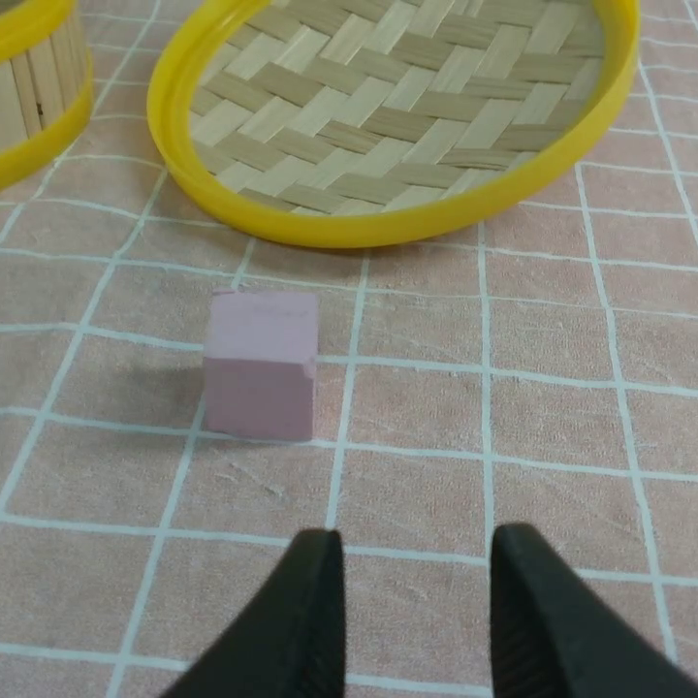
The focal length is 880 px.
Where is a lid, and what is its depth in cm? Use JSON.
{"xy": [400, 108], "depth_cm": 41.2}
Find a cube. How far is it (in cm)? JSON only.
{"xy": [260, 363], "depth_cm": 26.3}
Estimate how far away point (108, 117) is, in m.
0.431
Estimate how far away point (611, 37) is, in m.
0.375
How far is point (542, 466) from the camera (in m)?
0.283
